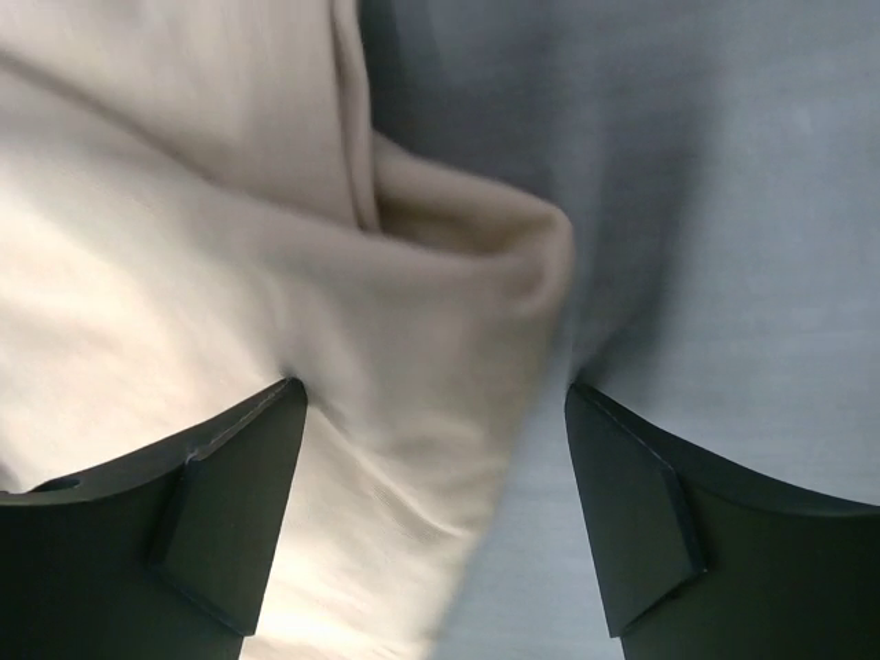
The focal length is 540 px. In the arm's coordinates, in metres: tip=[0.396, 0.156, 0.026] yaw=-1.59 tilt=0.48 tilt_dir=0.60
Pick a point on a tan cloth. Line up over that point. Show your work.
Tan cloth: pixel (215, 233)
Spot straight below the gripper: (432, 394)
Gap right in the picture ~ -0.053 m
Gap up in the picture ~ 0.044 m
Picture right, in the arm's axes = (cos(yaw), sin(yaw)) = (cos(-1.59), sin(-1.59)) = (-0.019, -1.000)
Picture up, in the arm's axes = (-sin(yaw), cos(yaw)) = (1.000, -0.019)
Move = gap right * picture right + gap up * picture up = -0.053 * (-0.019, -1.000) + 0.044 * (1.000, -0.019) = (0.045, 0.052) m
Goal = tip + move = (0.396, 0.156) + (0.045, 0.052) = (0.441, 0.208) m
Length of the move = sqrt(0.045**2 + 0.052**2) = 0.069 m
Lined up already (within 0.02 m)? 0.069 >= 0.02, so no
